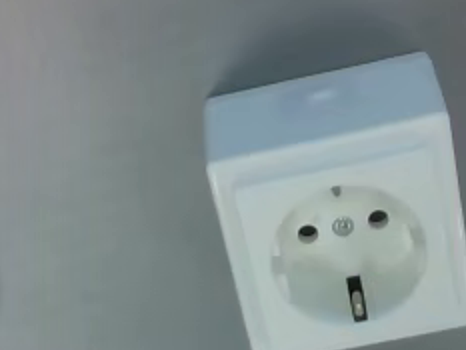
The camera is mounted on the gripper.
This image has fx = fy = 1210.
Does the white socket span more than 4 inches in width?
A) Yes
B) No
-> B)
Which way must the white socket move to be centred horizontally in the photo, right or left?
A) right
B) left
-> B)
